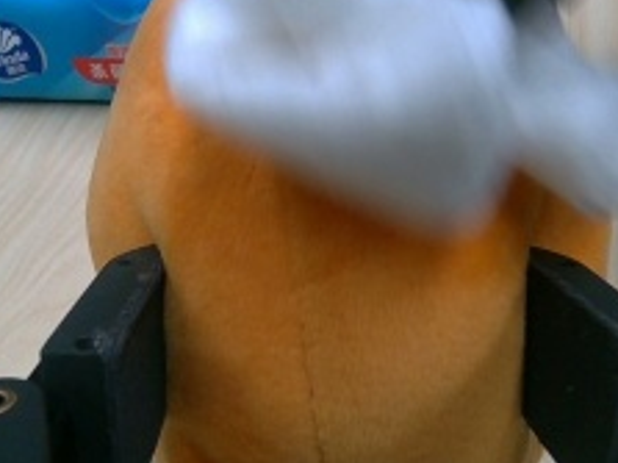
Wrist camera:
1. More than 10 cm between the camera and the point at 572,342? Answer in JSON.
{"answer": false}
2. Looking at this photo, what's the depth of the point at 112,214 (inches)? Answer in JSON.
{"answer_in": 3.6}
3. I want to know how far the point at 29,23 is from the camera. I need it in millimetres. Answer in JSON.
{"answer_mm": 252}
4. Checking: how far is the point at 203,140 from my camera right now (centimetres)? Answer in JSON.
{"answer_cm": 7.6}
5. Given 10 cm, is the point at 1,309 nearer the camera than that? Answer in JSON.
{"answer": false}
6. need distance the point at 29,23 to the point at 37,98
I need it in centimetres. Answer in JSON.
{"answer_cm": 4.4}
